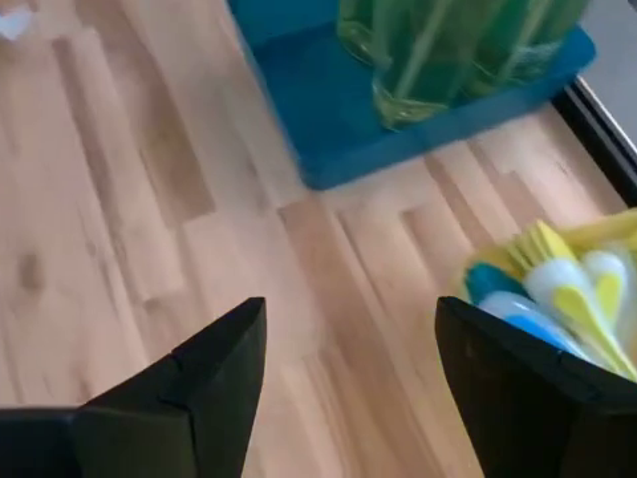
In this photo, of the spot at pixel [446, 331] and the spot at pixel [401, 144], the one closer to the camera is the spot at pixel [446, 331].
The picture puts the spot at pixel [453, 252] at a depth of 35 centimeters.
The camera sees the spot at pixel [378, 416] at a depth of 31 centimeters.
The real-world distance between the spot at pixel [378, 416] and the spot at pixel [401, 144] is approximately 20 centimeters.
